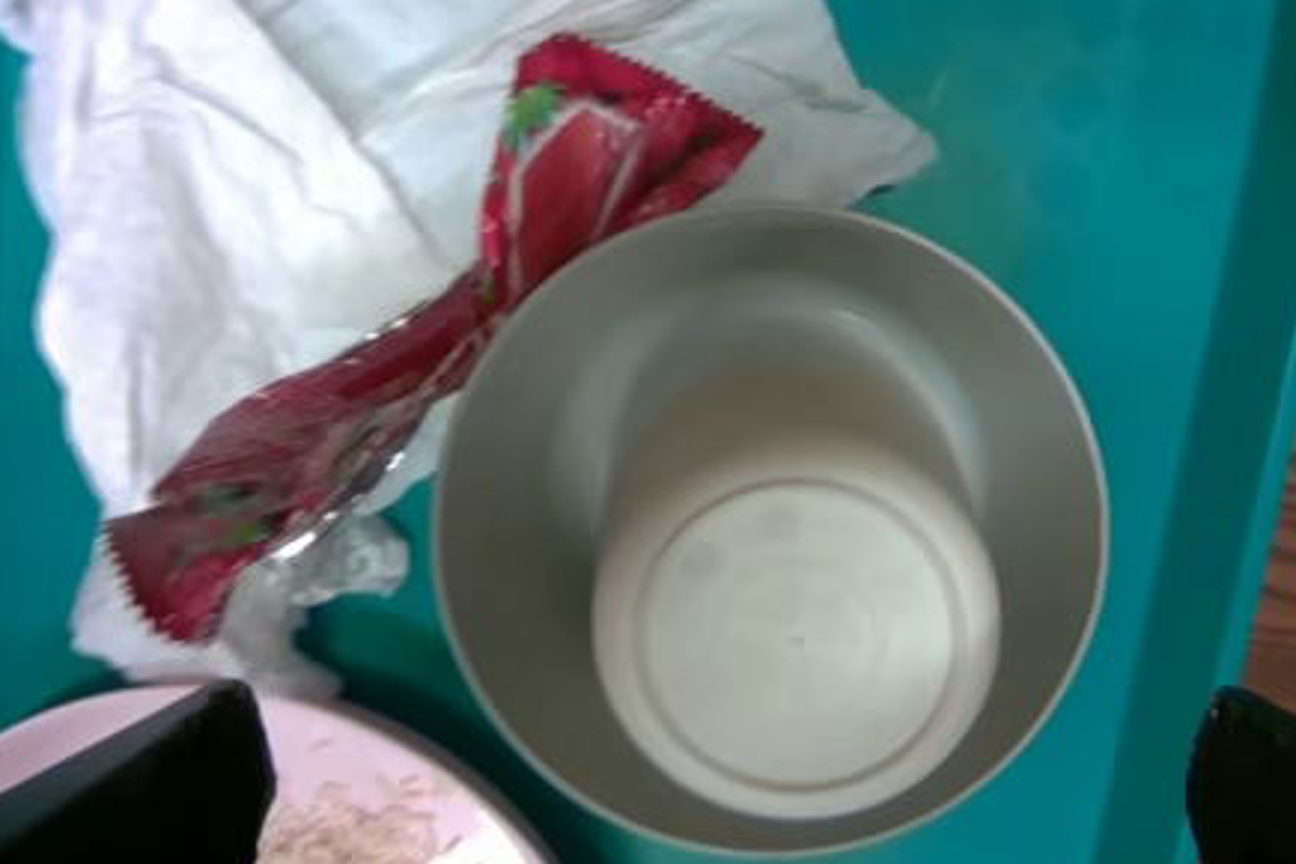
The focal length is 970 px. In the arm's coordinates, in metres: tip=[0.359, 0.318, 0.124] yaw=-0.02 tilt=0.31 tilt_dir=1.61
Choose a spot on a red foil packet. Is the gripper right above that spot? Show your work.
Red foil packet: pixel (624, 147)
Where the gripper would land: (730, 601)
Gap right in the image ≈ -0.023 m
Gap up in the image ≈ 0.070 m
Image right, in the arm's axes = (cos(yaw), sin(yaw)) = (cos(-0.02), sin(-0.02)) = (1.000, -0.020)
Image up, in the arm's axes = (-sin(yaw), cos(yaw)) = (0.020, 1.000)
Move = gap right * image right + gap up * image up = -0.023 * (1.000, -0.020) + 0.070 * (0.020, 1.000) = (-0.022, 0.070) m
Target = tip + move = (0.359, 0.318) + (-0.022, 0.070) = (0.337, 0.388) m
Distance to move = sqrt((-0.022)^2 + 0.070^2) = 0.073 m
Lined up (within 0.02 m)? 0.073 >= 0.02, so no
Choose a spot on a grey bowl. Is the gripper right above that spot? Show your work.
Grey bowl: pixel (603, 329)
Where the gripper would land: (730, 601)
Gap right in the image ≈ -0.027 m
Gap up in the image ≈ 0.033 m
Image right, in the arm's axes = (cos(yaw), sin(yaw)) = (cos(-0.02), sin(-0.02)) = (1.000, -0.020)
Image up, in the arm's axes = (-sin(yaw), cos(yaw)) = (0.020, 1.000)
Move = gap right * image right + gap up * image up = -0.027 * (1.000, -0.020) + 0.033 * (0.020, 1.000) = (-0.026, 0.034) m
Target = tip + move = (0.359, 0.318) + (-0.026, 0.034) = (0.333, 0.352) m
Distance to move = sqrt((-0.026)^2 + 0.034^2) = 0.043 m
Lined up (within 0.02 m)? 0.043 >= 0.02, so no
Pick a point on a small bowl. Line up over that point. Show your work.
Small bowl: pixel (770, 370)
Where the gripper would land: (730, 601)
Gap right in the image ≈ 0.005 m
Gap up in the image ≈ 0.027 m
Image right, in the arm's axes = (cos(yaw), sin(yaw)) = (cos(-0.02), sin(-0.02)) = (1.000, -0.020)
Image up, in the arm's axes = (-sin(yaw), cos(yaw)) = (0.020, 1.000)
Move = gap right * image right + gap up * image up = 0.005 * (1.000, -0.020) + 0.027 * (0.020, 1.000) = (0.006, 0.027) m
Target = tip + move = (0.359, 0.318) + (0.006, 0.027) = (0.365, 0.345) m
Distance to move = sqrt(0.006^2 + 0.027^2) = 0.028 m
Lined up before the move (within 0.02 m)? 0.028 >= 0.02, so no
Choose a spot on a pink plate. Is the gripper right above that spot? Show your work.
Pink plate: pixel (338, 749)
Where the gripper would land: (730, 601)
Gap right in the image ≈ -0.094 m
Gap up in the image ≈ -0.068 m
Image right, in the arm's axes = (cos(yaw), sin(yaw)) = (cos(-0.02), sin(-0.02)) = (1.000, -0.020)
Image up, in the arm's axes = (-sin(yaw), cos(yaw)) = (0.020, 1.000)
Move = gap right * image right + gap up * image up = -0.094 * (1.000, -0.020) + (-0.068) * (0.020, 1.000) = (-0.095, -0.066) m
Target = tip + move = (0.359, 0.318) + (-0.095, -0.066) = (0.264, 0.252) m
Distance to move = sqrt((-0.095)^2 + (-0.066)^2) = 0.116 m
Lined up (within 0.02 m)? 0.116 >= 0.02, so no
